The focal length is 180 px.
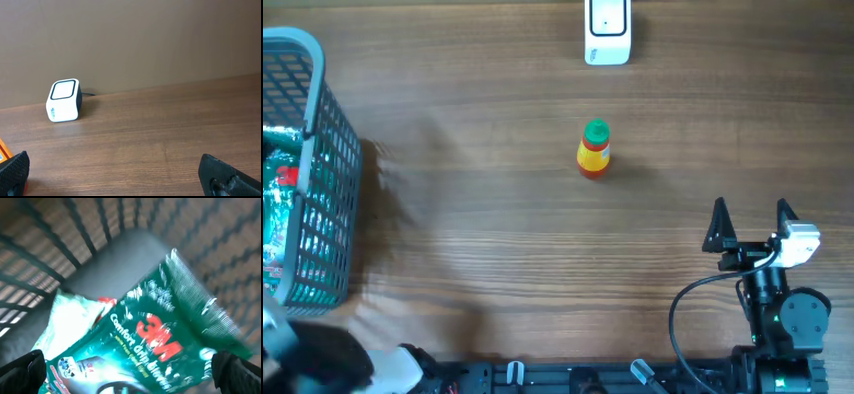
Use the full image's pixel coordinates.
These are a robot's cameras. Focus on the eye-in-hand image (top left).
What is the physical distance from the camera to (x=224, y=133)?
38.7 cm

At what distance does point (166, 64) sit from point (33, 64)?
1.491ft

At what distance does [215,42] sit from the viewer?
0.583 metres

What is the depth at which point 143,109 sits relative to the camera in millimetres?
510

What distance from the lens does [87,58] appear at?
1.900 feet

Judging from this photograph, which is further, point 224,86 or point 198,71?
point 198,71

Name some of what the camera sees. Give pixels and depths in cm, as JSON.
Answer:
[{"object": "plain brown wall", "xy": [160, 37], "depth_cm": 56.4}]

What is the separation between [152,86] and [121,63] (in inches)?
5.56

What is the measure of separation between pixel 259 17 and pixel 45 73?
0.694 m

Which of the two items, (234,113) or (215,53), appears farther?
(215,53)

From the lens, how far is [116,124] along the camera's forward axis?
462 millimetres

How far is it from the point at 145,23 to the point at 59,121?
1.282ft

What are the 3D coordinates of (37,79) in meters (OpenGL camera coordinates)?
(-0.333, 0.065, -0.600)

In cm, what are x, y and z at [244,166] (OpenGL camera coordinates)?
(18.7, -11.3, -30.8)

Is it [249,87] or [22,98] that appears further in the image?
[22,98]

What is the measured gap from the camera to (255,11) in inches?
21.57

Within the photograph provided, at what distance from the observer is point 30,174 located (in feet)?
1.088

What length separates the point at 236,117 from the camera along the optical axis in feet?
1.409
